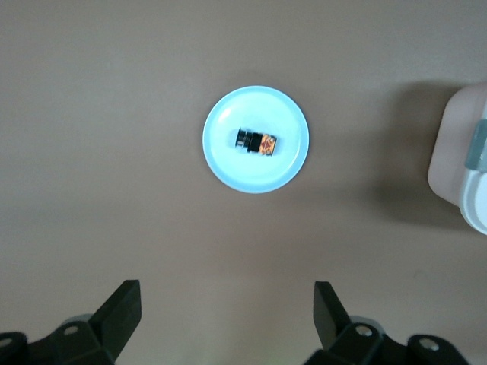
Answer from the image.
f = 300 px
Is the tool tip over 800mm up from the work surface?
No.
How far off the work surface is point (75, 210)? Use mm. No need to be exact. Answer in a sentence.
Its height is 0mm.
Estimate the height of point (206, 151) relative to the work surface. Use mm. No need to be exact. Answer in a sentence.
Its height is 17mm.
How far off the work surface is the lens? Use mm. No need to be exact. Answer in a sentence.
The camera is at 540mm.
